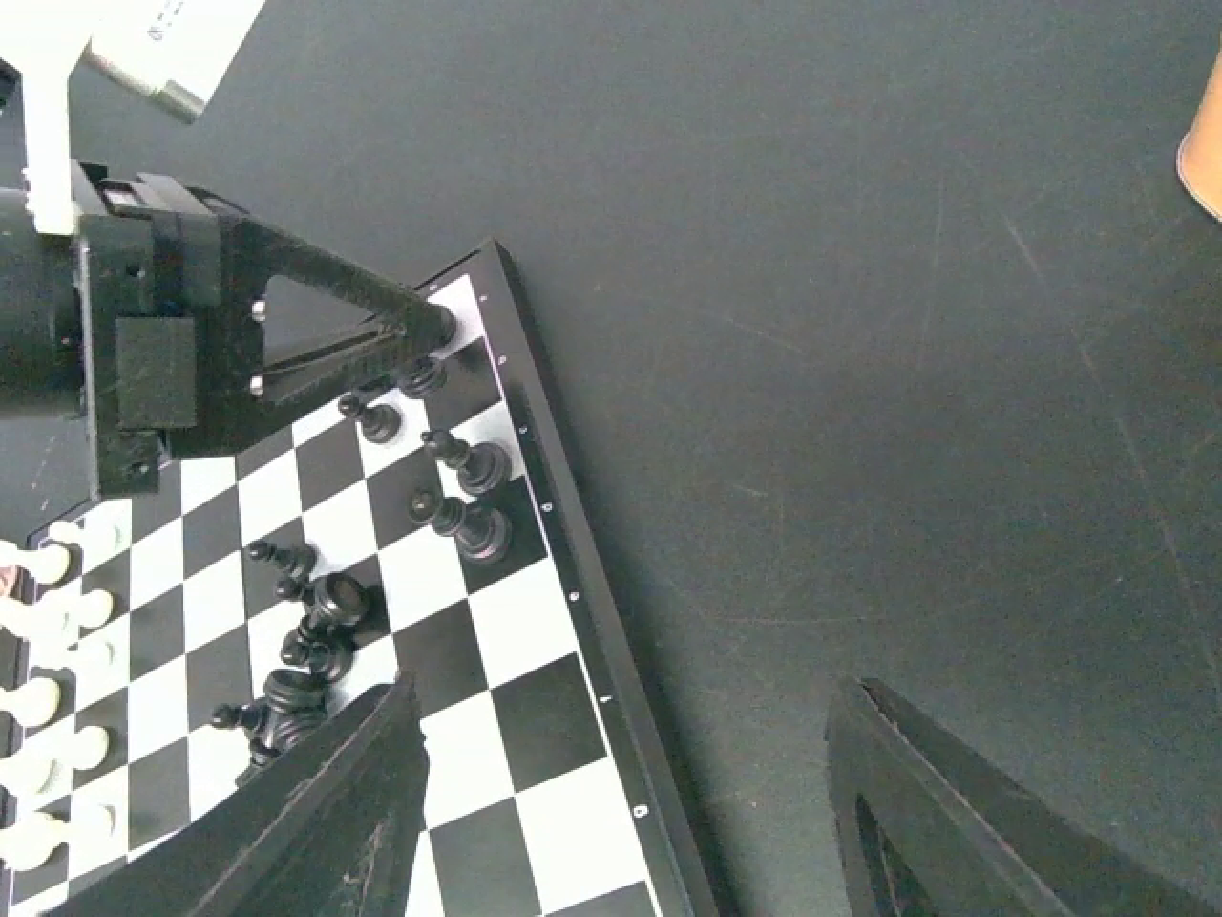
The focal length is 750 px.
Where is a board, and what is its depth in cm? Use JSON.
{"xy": [554, 812], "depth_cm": 20.8}
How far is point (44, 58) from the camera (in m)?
0.153
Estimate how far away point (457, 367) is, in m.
0.283
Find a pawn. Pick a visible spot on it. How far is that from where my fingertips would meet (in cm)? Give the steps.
Where the fingertips would meet: pixel (625, 720), depth: about 9.6 cm
Pawn: pixel (379, 421), depth: about 27.9 cm
Ahead = object depth - fingertip depth = 27.9 - 9.6 = 18.3 cm
Right of the fingertips: about -8.6 cm
Down from the fingertips: about -4.8 cm
Total distance = sqrt(ahead^2 + right^2 + down^2) = sqrt(18.3^2 + (-8.6)^2 + (-4.8)^2) = 20.8 cm
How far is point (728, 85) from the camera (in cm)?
29.8
